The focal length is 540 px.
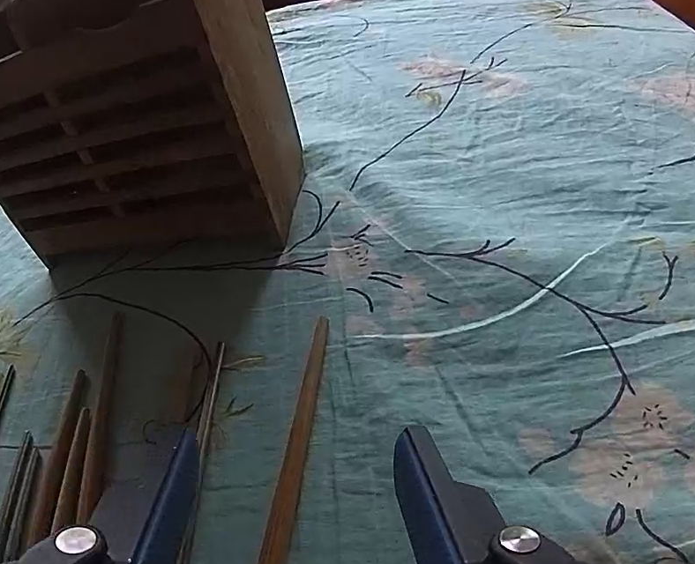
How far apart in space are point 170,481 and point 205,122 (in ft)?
0.426

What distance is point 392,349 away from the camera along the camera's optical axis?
17.4 centimetres

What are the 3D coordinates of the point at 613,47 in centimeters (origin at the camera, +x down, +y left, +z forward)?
(-14.8, -17.2, 29.1)

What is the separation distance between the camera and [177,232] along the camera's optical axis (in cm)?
22.3

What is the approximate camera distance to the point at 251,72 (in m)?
0.191

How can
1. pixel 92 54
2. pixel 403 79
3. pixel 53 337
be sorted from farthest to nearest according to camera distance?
pixel 403 79 > pixel 53 337 > pixel 92 54

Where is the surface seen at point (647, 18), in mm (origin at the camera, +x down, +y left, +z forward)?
(-193, -225, 320)

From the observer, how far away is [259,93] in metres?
0.199

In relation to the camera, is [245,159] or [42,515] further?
[245,159]

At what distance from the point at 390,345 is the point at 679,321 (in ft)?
0.326

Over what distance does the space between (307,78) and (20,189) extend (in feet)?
0.627

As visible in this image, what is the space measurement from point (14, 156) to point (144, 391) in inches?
4.65

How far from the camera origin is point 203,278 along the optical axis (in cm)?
21.7

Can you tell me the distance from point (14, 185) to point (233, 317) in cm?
12.2

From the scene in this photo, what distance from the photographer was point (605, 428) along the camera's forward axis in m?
0.139

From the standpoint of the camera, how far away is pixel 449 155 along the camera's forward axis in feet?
0.786

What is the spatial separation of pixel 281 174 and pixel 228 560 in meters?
0.150

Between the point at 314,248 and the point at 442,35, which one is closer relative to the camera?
the point at 314,248

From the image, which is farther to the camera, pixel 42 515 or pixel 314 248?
pixel 314 248

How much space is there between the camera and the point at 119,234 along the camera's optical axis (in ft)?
0.743

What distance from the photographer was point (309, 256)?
213mm

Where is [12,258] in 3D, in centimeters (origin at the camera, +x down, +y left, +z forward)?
(-1.4, 18.8, 26.5)

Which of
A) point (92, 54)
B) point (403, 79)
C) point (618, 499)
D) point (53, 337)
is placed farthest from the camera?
point (403, 79)
